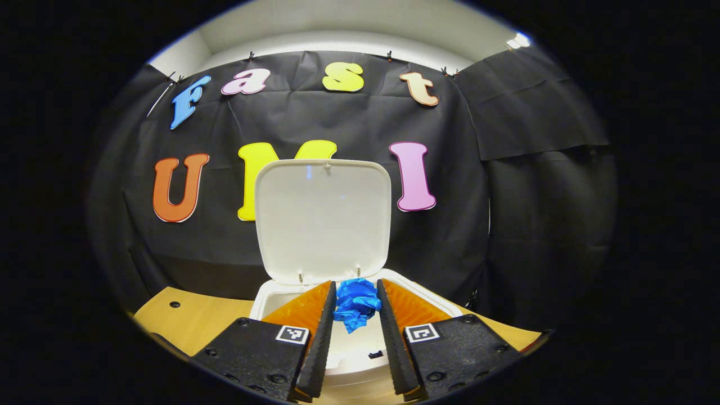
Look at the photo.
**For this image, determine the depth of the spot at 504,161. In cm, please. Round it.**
Roughly 63 centimeters.

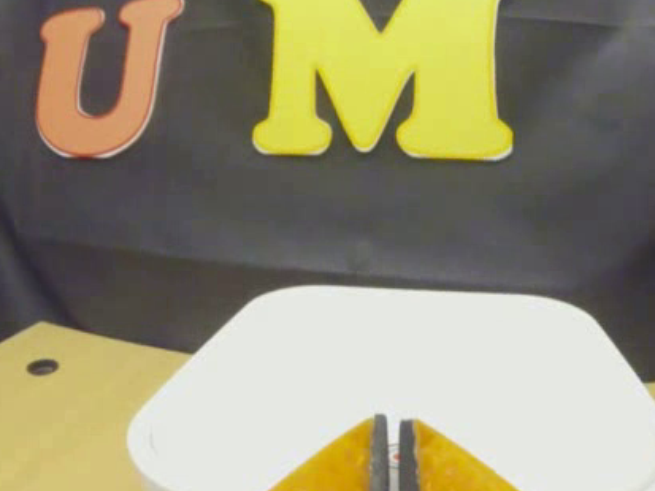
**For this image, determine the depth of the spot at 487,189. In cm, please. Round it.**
Roughly 62 centimeters.

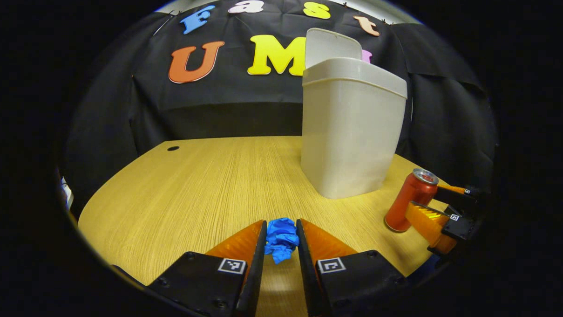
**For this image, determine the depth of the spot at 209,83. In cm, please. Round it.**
Roughly 52 centimeters.

